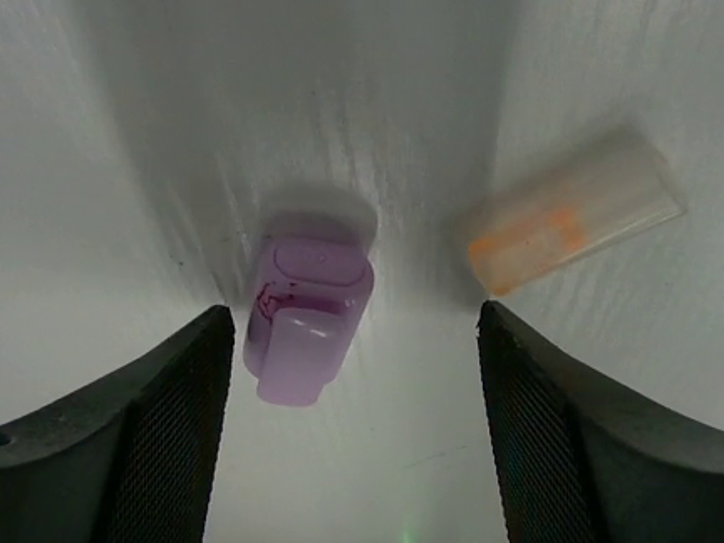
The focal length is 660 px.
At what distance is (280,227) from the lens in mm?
134

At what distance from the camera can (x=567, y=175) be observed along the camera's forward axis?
0.119 m

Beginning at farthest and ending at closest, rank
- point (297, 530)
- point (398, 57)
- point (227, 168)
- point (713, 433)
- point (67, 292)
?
point (297, 530), point (67, 292), point (227, 168), point (398, 57), point (713, 433)

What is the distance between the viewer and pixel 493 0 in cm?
9.3

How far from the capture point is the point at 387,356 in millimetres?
173

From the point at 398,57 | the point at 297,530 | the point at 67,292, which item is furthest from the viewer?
the point at 297,530

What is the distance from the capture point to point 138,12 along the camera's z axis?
0.315 ft

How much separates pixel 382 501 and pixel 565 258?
170mm

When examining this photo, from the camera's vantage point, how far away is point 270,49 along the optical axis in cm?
10.1

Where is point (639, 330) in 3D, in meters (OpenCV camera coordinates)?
(0.067, 0.014, 0.159)

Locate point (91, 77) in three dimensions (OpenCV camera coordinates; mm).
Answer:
(-45, -32, 106)

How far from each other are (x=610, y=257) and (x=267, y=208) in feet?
0.236

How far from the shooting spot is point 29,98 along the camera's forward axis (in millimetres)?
110

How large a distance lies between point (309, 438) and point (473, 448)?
2.12 inches

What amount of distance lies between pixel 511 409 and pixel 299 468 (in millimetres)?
142

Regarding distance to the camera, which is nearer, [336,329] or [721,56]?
[721,56]

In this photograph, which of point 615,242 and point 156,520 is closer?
point 156,520

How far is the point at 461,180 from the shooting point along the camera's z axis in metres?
0.121

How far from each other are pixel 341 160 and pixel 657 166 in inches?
2.23

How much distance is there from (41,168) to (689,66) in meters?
0.115

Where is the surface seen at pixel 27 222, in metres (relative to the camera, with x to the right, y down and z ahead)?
(-0.070, -0.010, 0.136)

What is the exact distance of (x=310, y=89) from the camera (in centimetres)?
10.6

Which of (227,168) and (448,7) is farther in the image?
(227,168)
